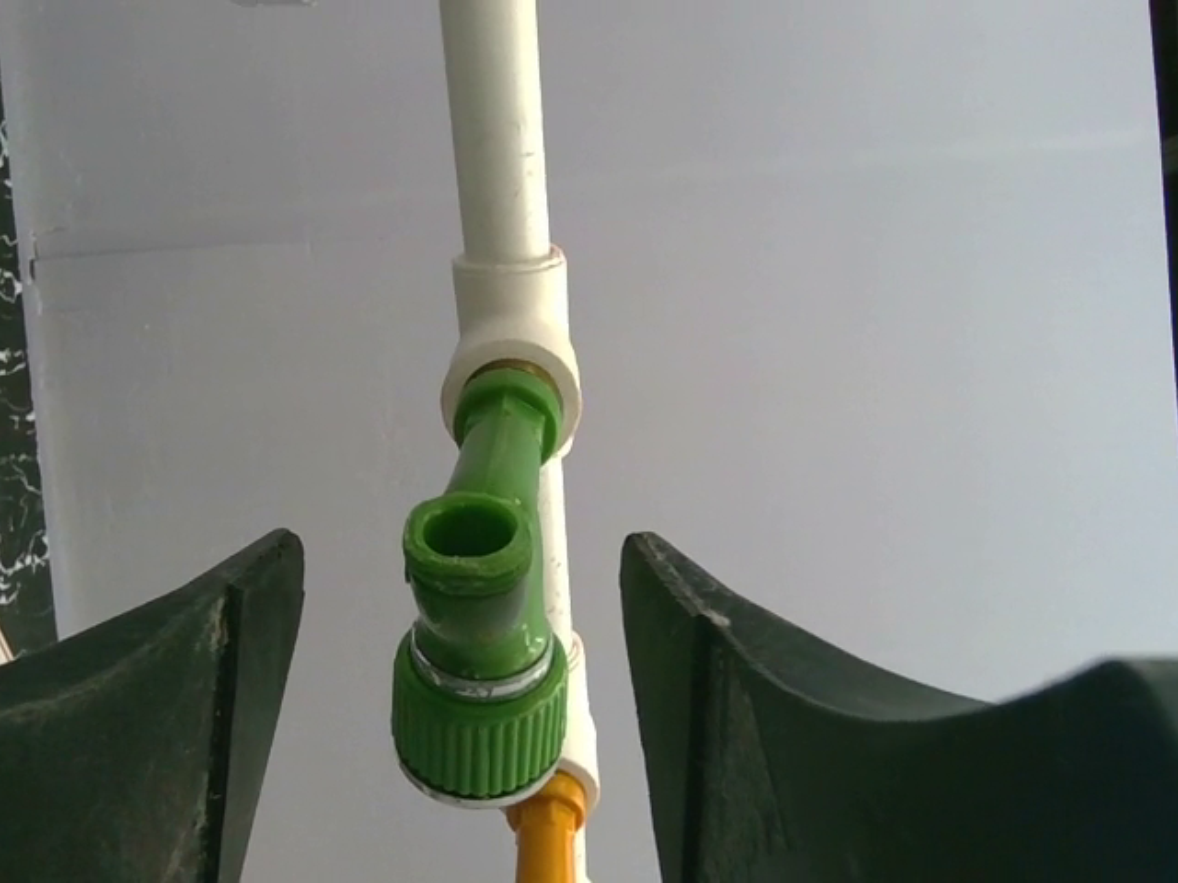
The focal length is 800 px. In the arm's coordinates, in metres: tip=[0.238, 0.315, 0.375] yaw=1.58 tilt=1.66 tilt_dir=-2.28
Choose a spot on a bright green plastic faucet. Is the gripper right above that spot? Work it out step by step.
Bright green plastic faucet: at (477, 628)
Spot straight below the gripper: (458, 543)
Offset right in the image ≈ 0.015 m
Offset up in the image ≈ -0.005 m
Image right, in the arm's axes = (cos(yaw), sin(yaw)) = (cos(1.58), sin(1.58)) = (-0.009, 1.000)
Image up, in the arm's axes = (-sin(yaw), cos(yaw)) = (-1.000, -0.009)
Move = offset right × image right + offset up × image up = 0.015 × (-0.009, 1.000) + (-0.005) × (-1.000, -0.009) = (0.005, 0.015) m
New position = tip + move = (0.238, 0.315) + (0.005, 0.015) = (0.243, 0.330) m
Length of the move = √(0.005² + 0.015²) = 0.016 m
Lined up (within 0.02 m)? 0.016 < 0.02, so yes
